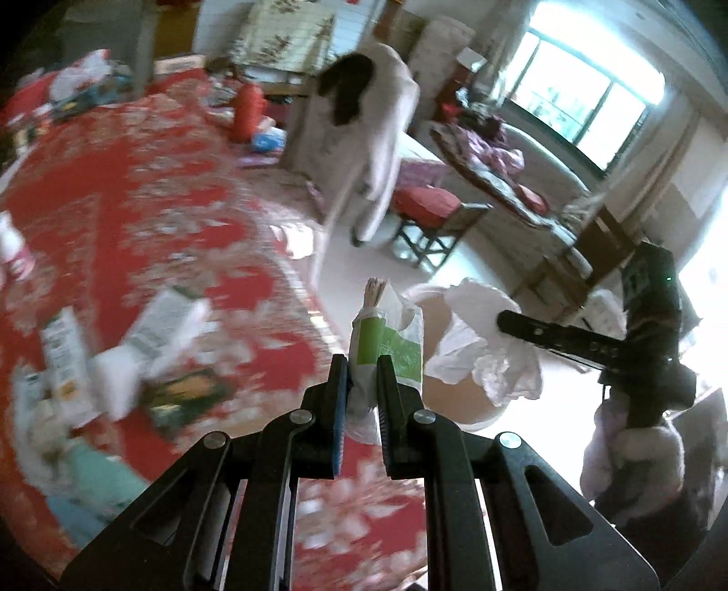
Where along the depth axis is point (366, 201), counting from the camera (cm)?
79.2 centimetres
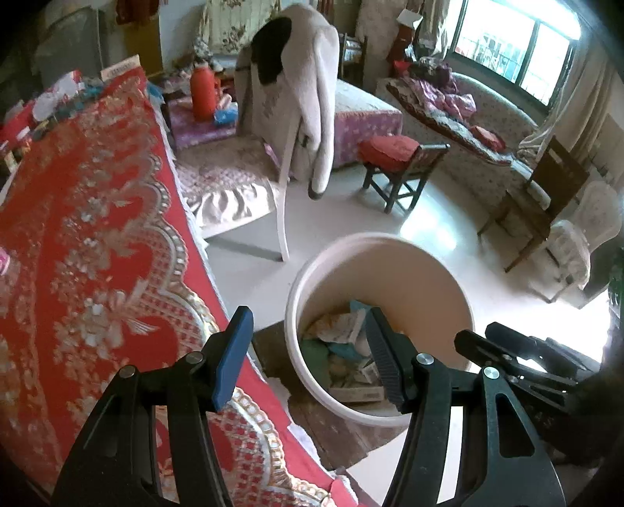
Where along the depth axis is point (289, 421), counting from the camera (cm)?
18.4 centimetres
